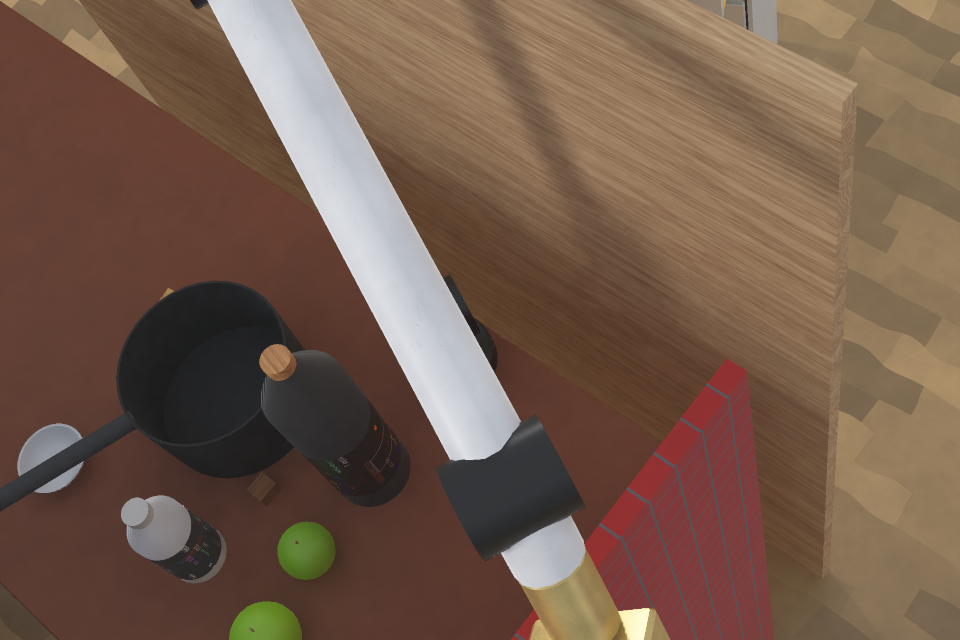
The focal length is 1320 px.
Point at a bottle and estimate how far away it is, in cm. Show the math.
Pixel: (174, 538)
Edge pixels: (155, 562), (189, 510)
Span in the image = √((189 - 155)² + (562 - 510)²) = 62 px
Real span ≈ 6.3 cm
Depth = focal length · real span / span in the image = 1320 · 6.3 / 62 = 134.1 cm
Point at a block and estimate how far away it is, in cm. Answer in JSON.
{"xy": [264, 489], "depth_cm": 148.0}
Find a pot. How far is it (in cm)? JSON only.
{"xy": [190, 386], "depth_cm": 157.7}
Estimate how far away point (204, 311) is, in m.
1.552
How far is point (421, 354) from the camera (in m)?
0.906
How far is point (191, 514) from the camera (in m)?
1.410
